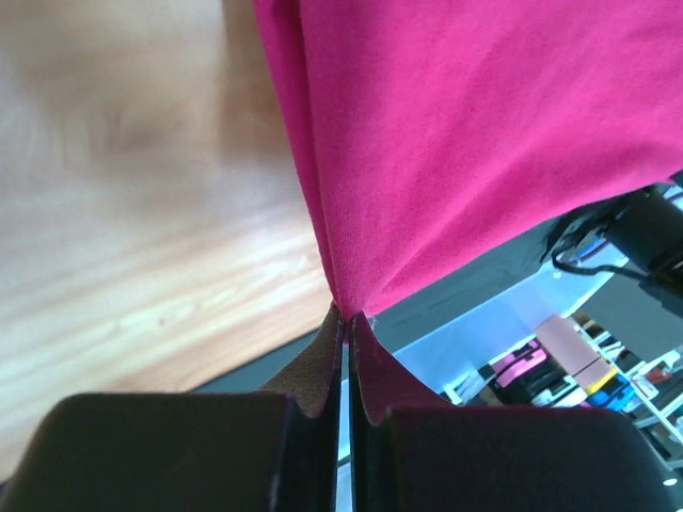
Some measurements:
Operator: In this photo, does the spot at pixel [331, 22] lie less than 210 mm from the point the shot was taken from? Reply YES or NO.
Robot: YES
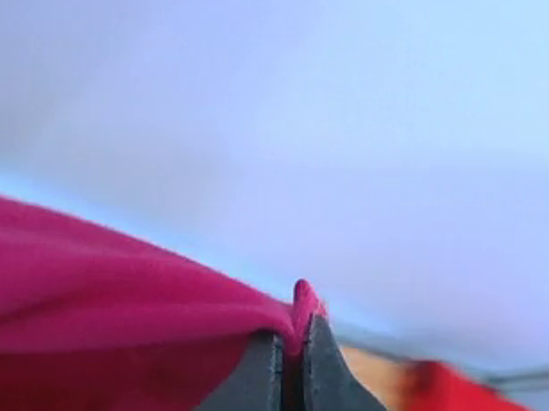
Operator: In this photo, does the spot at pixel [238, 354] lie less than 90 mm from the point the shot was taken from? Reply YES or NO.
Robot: NO
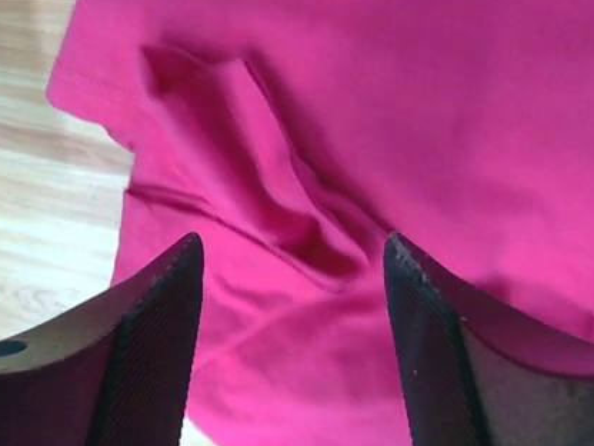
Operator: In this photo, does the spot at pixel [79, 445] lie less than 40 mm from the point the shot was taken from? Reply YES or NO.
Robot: NO
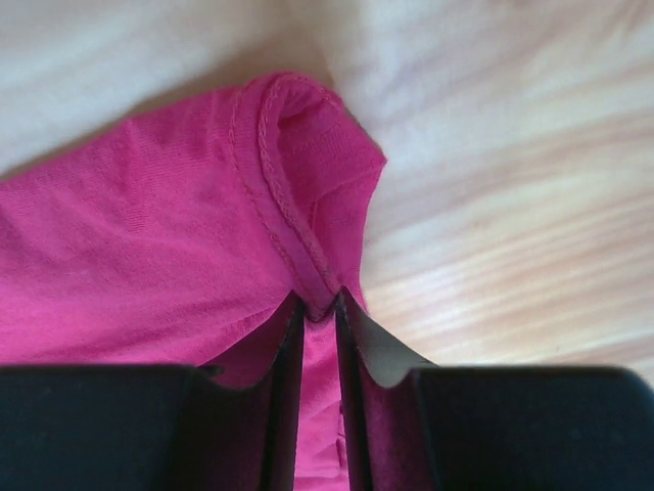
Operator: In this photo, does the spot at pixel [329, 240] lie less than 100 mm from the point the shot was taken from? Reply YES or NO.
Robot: NO
